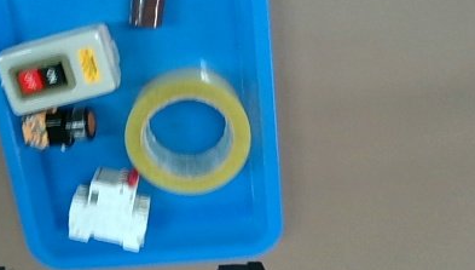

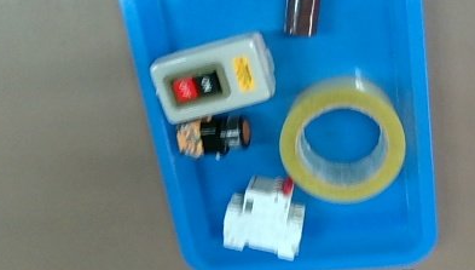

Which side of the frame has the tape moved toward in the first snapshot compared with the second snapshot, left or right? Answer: left
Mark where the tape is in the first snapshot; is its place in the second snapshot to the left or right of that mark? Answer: right
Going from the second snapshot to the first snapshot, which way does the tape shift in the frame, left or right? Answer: left
